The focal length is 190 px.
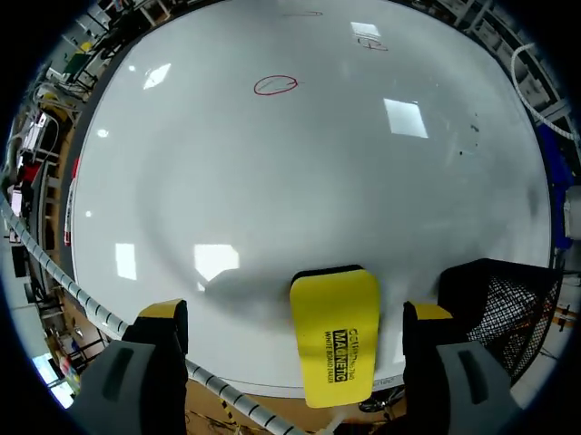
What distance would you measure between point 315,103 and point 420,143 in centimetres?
9.0

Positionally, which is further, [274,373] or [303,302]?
[274,373]

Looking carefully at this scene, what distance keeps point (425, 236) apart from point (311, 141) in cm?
10.8

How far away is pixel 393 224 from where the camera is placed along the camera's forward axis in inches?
4.72

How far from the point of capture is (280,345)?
12.1 cm

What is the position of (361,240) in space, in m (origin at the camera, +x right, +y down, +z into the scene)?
(0.044, 0.012, 0.121)

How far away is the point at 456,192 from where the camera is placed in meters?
0.12

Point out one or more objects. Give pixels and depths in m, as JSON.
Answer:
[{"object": "eraser", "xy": [336, 348], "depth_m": 0.093}]

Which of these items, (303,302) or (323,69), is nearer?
(303,302)

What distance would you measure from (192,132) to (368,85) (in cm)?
15.6

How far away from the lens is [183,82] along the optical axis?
0.449ft

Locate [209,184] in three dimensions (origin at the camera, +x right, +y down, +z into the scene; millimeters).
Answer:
(-63, -27, 128)

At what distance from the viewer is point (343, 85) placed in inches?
4.98

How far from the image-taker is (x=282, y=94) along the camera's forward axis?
0.423ft

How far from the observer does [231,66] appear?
0.440 ft

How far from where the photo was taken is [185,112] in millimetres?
134

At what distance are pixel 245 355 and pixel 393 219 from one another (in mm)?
152
